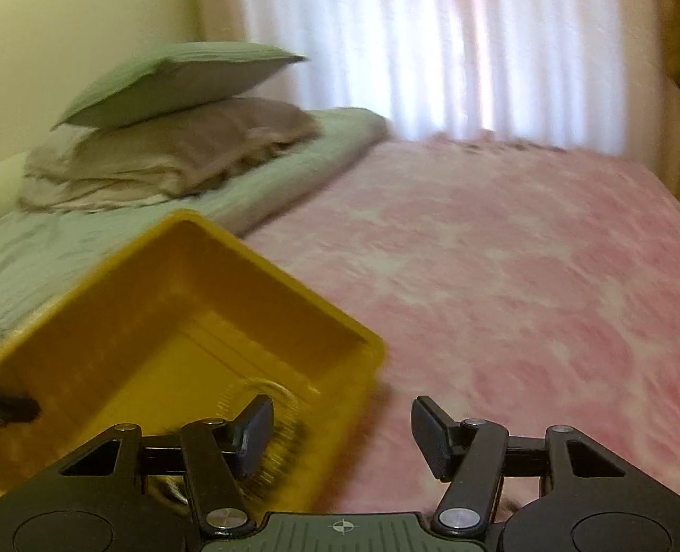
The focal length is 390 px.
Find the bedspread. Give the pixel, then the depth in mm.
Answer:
(530, 271), 477 mm

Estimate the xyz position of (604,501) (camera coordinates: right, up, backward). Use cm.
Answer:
(4.7, -3.9, -5.0)

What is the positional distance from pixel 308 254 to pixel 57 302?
0.401 m

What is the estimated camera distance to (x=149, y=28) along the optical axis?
1703mm

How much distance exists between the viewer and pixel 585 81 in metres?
1.337

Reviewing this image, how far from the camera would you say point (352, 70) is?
1821 millimetres

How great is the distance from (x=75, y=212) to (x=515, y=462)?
907mm

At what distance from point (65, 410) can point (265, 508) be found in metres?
0.159

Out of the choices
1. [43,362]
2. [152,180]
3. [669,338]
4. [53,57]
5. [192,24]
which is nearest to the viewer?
[43,362]

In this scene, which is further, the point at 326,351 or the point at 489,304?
the point at 489,304

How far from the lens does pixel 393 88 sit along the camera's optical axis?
1.771 m

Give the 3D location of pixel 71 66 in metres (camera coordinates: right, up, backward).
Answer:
(-1.279, 1.047, -1.385)

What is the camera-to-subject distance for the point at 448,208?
28.10 inches

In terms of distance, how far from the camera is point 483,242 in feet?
1.886

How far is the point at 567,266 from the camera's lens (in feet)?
1.555

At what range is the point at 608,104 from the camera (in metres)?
1.331

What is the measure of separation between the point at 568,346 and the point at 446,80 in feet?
5.346

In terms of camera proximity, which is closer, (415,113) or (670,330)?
(670,330)
